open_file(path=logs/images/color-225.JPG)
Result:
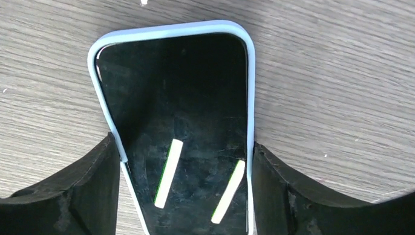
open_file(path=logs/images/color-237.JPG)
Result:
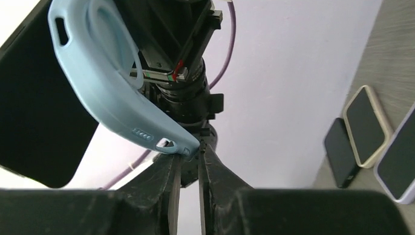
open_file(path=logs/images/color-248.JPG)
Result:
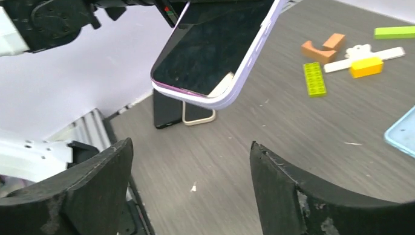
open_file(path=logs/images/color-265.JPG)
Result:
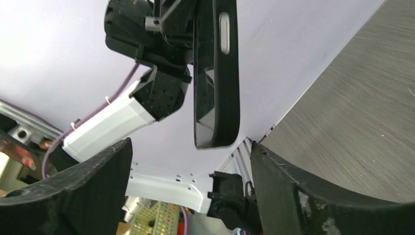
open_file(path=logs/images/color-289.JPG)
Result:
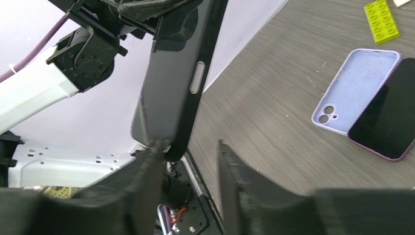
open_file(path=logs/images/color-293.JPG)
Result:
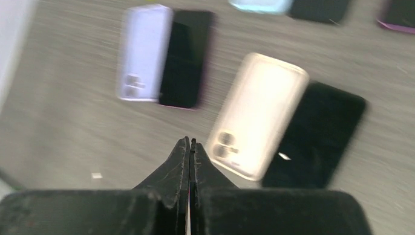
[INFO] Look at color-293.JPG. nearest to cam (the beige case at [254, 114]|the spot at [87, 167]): The beige case at [254, 114].
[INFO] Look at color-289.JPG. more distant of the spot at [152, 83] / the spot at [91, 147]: The spot at [91, 147].
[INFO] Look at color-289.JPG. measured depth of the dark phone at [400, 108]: 36.4 centimetres.
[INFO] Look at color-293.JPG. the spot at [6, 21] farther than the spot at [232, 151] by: 23.0 centimetres.
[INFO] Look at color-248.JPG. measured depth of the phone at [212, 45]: 18.4 centimetres.
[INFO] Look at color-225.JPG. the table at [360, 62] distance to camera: 13.2 centimetres.
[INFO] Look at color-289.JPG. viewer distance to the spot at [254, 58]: 65.3 centimetres.
